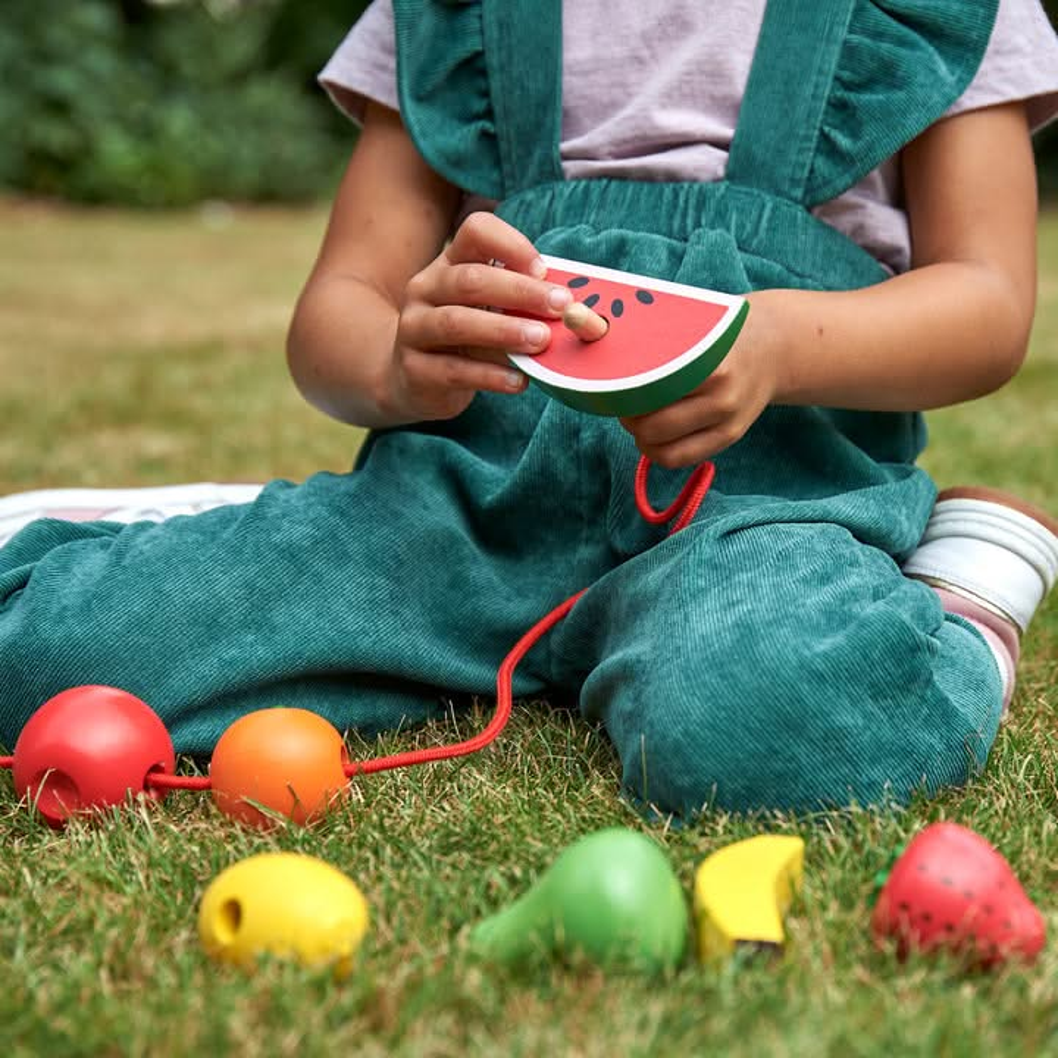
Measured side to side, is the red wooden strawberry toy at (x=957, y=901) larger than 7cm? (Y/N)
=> N
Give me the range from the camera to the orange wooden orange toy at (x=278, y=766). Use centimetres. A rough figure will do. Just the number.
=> 83
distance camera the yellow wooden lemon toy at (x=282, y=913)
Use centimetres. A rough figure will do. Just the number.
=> 70
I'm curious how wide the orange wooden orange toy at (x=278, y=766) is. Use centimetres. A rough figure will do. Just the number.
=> 5
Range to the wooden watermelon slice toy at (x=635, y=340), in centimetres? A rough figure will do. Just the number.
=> 82
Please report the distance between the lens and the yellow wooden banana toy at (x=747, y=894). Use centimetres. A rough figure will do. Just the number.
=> 72
